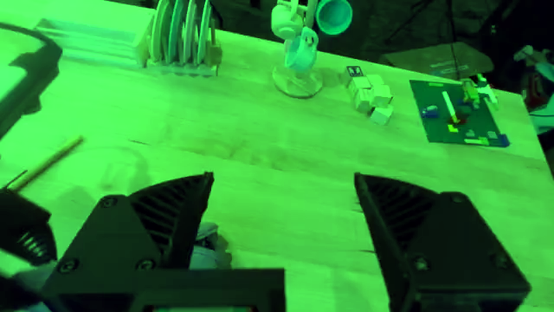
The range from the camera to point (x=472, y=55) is 204.8 cm.
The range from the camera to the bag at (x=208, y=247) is 39.0 cm.
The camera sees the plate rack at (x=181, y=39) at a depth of 55.1 cm.
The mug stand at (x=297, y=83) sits 61.7 cm from the camera.
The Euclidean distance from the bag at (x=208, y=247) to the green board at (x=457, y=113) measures 52.7 cm.
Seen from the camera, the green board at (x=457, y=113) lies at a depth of 61.8 cm.
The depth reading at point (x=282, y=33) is 52.3 cm.
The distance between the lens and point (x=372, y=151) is 56.3 cm.
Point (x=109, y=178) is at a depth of 46.7 cm.
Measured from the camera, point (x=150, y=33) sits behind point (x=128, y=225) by 46.1 cm.
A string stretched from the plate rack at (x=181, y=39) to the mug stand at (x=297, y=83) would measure 22.5 cm.
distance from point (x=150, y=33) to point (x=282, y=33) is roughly 25.4 cm
